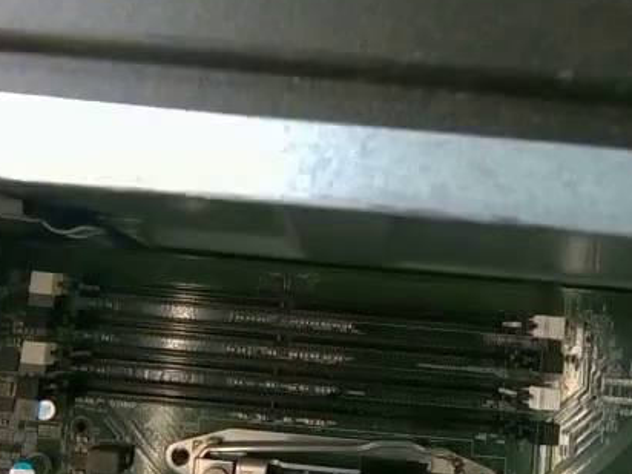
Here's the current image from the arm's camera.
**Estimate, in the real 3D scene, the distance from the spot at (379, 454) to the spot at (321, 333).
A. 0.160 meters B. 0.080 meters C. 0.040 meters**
C. 0.040 meters

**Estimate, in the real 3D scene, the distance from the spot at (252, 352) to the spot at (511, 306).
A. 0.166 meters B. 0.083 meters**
B. 0.083 meters

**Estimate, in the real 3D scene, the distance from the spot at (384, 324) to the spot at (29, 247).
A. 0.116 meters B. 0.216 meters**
A. 0.116 meters

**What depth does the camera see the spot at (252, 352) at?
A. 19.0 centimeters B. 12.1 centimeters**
A. 19.0 centimeters

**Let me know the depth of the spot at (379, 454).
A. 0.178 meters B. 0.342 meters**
A. 0.178 meters

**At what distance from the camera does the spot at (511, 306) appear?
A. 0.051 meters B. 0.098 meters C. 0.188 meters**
C. 0.188 meters

